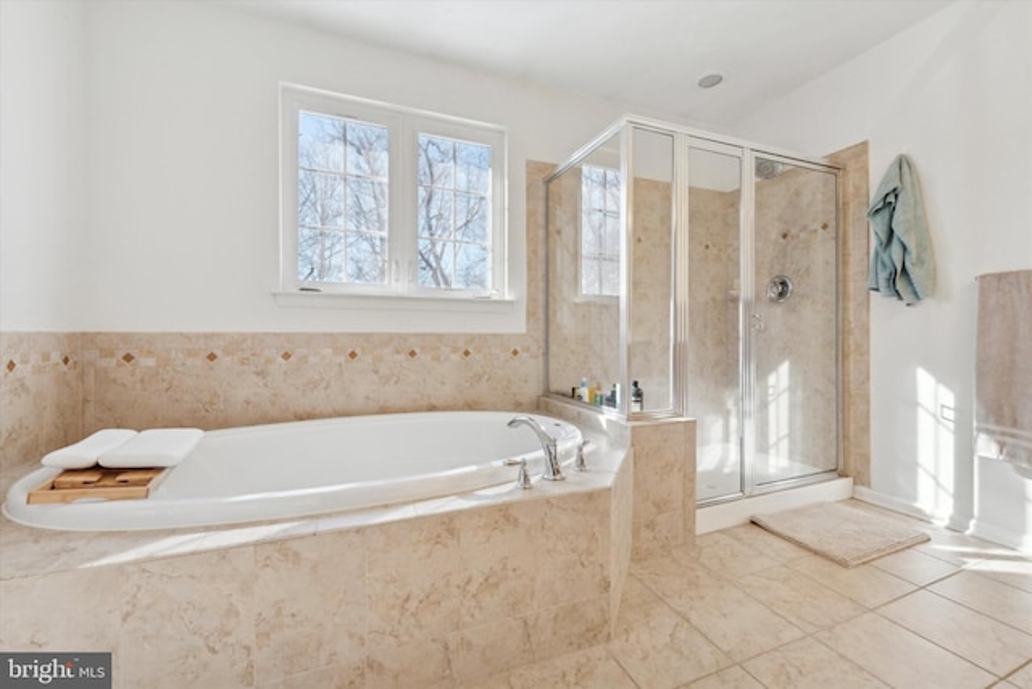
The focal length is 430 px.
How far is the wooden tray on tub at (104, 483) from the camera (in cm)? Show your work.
Endpoints: (34, 488), (156, 481)
Actual size ≈ 32.4 cm
Apparent size = sqrt((156 - 34)^2 + (488 - 481)^2) = 122 px
Distance from the camera = focal length * actual size / apparent size = 430 * 32.4 / 122 = 114.2 cm
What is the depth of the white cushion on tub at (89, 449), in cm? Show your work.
Endpoints: (50, 467), (133, 430)
Actual size ≈ 26.6 cm
Apparent size = sqrt((133 - 50)^2 + (467 - 430)^2) = 91 px
Distance from the camera = focal length * actual size / apparent size = 430 * 26.6 / 91 = 125.7 cm
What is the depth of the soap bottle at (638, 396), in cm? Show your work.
Endpoints: (637, 380), (637, 413)
Actual size ≈ 15.2 cm
Apparent size = 413 - 380 = 33 px
Distance from the camera = focal length * actual size / apparent size = 430 * 15.2 / 33 = 198.1 cm
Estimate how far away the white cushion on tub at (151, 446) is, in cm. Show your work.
Endpoints: (98, 463), (204, 431)
Actual size ≈ 34.7 cm
Apparent size = sqrt((204 - 98)^2 + (463 - 431)^2) = 111 px
Distance from the camera = focal length * actual size / apparent size = 430 * 34.7 / 111 = 134.4 cm
